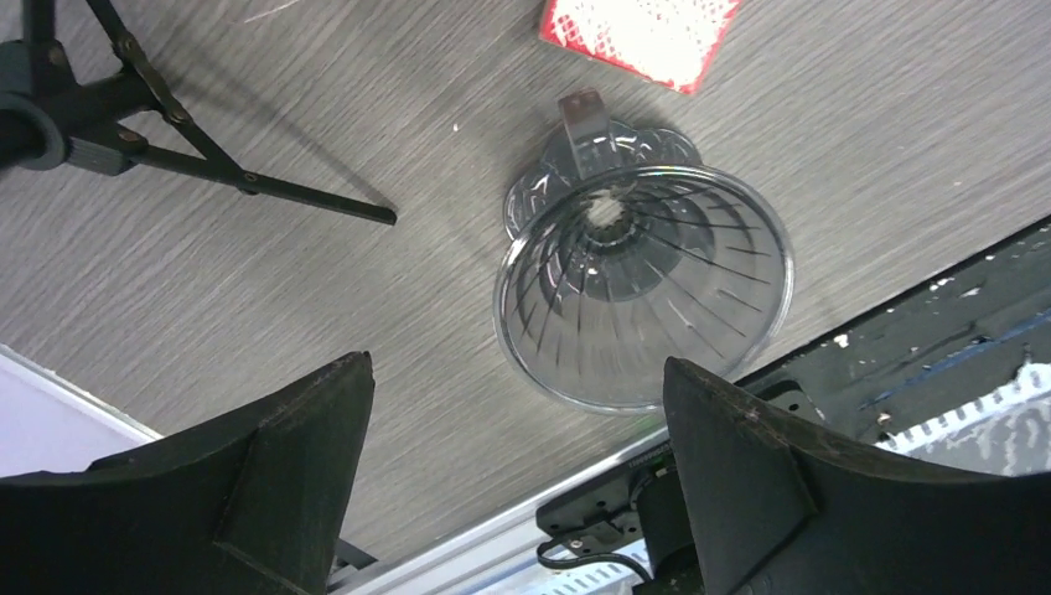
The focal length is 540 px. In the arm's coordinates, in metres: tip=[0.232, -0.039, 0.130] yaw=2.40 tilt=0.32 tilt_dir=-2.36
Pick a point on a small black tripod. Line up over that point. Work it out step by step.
Small black tripod: at (60, 114)
Spot straight below the gripper: (515, 205)
Offset right in the image ≈ -0.136 m
Offset up in the image ≈ 0.057 m
Image right, in the arm's axes = (cos(yaw), sin(yaw)) = (cos(2.40), sin(2.40)) = (-0.737, 0.675)
Image up, in the arm's axes = (-sin(yaw), cos(yaw)) = (-0.675, -0.737)
Move = offset right · image right + offset up · image up = -0.136 · (-0.737, 0.675) + 0.057 · (-0.675, -0.737) = (0.062, -0.134) m
New position = tip + move = (0.232, -0.039) + (0.062, -0.134) = (0.294, -0.173) m
Length of the move = √(0.062² + (-0.134)²) = 0.148 m
Lined up to begin with (within 0.02 m)? 0.148 ≥ 0.02, so no
